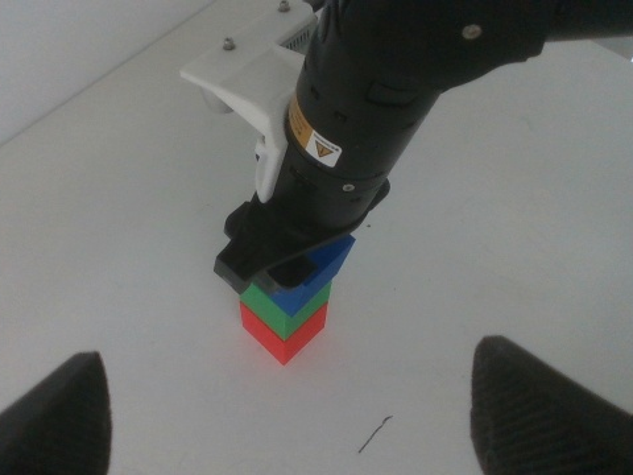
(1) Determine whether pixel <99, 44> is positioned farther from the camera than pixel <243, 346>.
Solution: Yes
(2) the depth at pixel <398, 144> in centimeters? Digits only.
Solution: 25.4
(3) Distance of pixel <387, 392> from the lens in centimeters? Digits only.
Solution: 48.7
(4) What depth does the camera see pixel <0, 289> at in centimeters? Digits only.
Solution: 53.1
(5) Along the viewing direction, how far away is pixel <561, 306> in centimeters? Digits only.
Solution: 53.2
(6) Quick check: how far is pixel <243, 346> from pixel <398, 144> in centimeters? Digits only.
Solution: 30.0
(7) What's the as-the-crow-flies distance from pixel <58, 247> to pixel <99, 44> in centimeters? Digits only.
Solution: 23.3
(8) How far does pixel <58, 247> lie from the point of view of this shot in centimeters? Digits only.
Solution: 55.6
